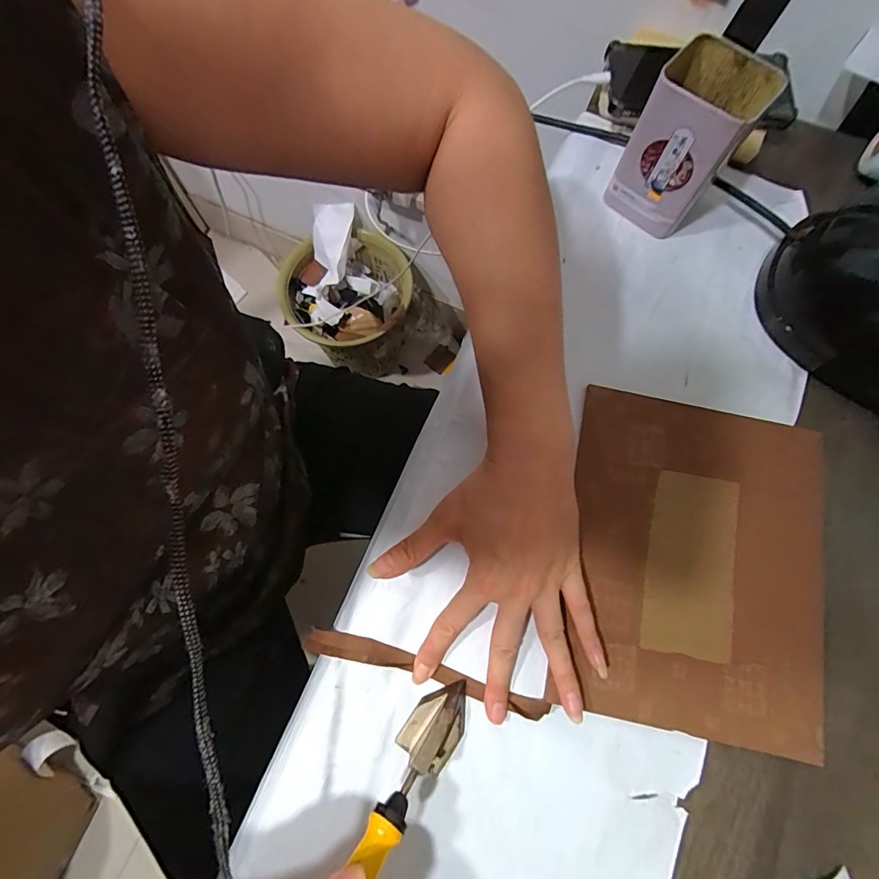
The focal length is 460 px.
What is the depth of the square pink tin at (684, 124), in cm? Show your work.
Opposite edges: (745, 50), (620, 215)
Physical size ≈ 16.4 cm
Apparent size = √((745 − 620)² + (215 − 50)²) = 207 px
Distance = focal length × physical size ÷ apparent size = 460 × 16.4 ÷ 207 = 36.4 cm
